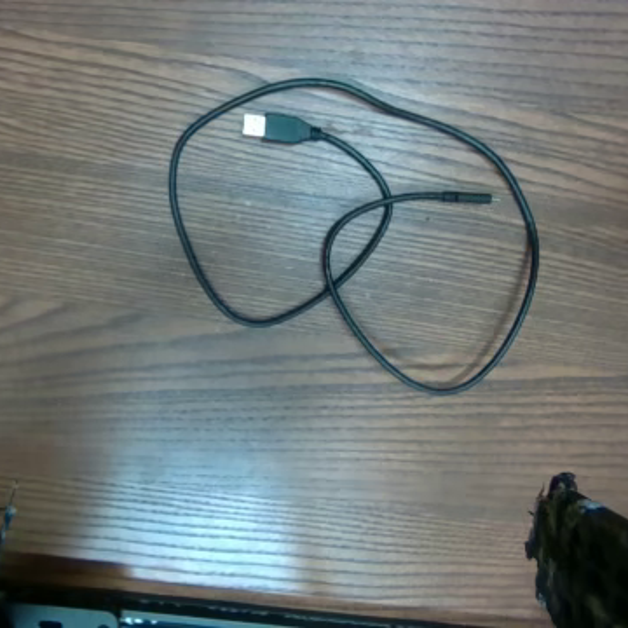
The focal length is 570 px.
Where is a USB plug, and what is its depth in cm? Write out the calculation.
Pixel: (276, 128)
Edge pixels: (243, 128), (318, 128)
Span in pixels = 318 - 243 = 75 px
Actual span ~ 4.6 cm
Depth = focal length * actual span / span in pixels = 570 * 4.6 / 75 = 35.0 cm
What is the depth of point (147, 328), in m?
0.373
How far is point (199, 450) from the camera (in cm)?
39.0
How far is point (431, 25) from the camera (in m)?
0.343
